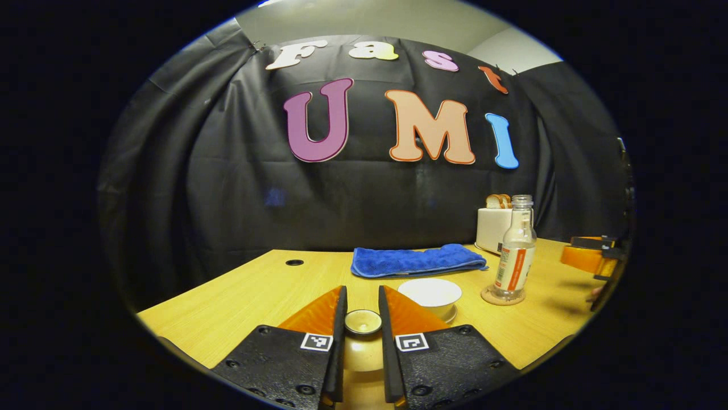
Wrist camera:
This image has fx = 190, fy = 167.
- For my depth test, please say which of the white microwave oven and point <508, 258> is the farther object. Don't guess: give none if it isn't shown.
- none
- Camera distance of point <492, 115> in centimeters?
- Approximately 54.5 centimetres.
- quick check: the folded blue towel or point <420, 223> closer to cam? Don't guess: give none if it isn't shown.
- The folded blue towel.
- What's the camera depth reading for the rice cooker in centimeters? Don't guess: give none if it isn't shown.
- none
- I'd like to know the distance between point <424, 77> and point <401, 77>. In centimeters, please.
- Approximately 10.5 centimetres.
